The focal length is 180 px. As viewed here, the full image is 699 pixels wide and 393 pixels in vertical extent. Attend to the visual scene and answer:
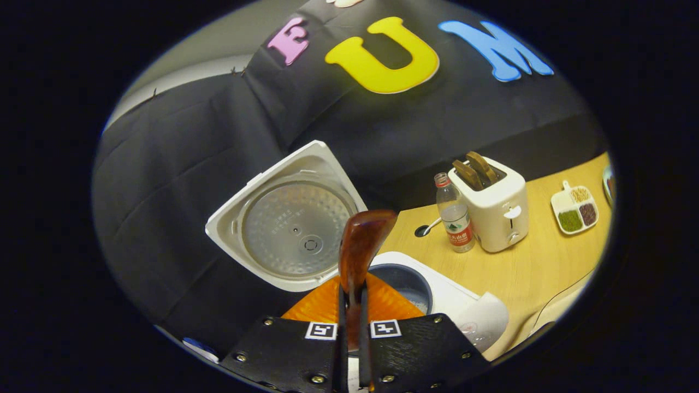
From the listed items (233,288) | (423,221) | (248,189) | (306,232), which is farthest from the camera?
(233,288)

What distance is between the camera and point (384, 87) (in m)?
0.427

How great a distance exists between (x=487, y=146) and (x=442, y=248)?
0.357 m

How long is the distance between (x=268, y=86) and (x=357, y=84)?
0.447m

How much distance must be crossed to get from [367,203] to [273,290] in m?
0.743

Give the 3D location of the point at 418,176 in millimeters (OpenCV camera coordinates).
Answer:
(233, -87, 569)

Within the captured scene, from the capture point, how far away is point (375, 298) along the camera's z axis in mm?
96

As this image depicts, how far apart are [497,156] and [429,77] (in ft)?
1.058

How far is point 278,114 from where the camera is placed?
0.642 metres

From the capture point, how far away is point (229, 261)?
28.60 inches

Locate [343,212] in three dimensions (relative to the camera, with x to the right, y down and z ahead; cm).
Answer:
(-1.2, 2.3, 27.0)

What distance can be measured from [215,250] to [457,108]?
1.245 metres

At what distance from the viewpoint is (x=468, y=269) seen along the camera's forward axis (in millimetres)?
295

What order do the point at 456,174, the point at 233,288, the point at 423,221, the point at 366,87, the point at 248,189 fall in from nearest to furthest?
the point at 248,189
the point at 456,174
the point at 366,87
the point at 423,221
the point at 233,288

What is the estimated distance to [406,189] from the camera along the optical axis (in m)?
0.626

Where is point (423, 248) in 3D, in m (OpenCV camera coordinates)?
(0.206, 0.160, 0.451)

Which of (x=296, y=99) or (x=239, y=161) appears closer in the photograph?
(x=296, y=99)

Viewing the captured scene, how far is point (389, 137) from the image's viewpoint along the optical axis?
1.755 ft

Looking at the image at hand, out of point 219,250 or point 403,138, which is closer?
point 403,138

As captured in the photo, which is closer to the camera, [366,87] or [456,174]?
[456,174]

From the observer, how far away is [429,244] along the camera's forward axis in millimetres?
452

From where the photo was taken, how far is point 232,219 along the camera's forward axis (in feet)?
0.671

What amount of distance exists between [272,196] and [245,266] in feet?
0.441
